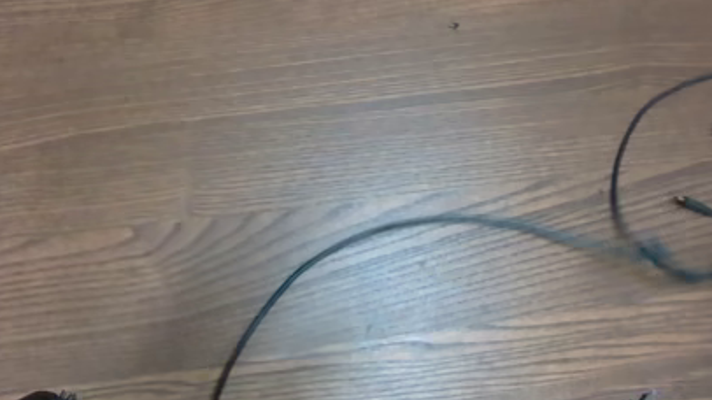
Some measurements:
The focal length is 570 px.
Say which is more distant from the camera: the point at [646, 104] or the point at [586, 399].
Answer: point at [646, 104]
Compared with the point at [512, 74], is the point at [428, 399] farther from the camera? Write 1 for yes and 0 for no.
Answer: 0
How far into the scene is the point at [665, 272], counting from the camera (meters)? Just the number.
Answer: 0.516
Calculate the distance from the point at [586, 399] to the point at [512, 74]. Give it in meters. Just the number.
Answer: 0.302
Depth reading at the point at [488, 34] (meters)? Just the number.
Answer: 0.558
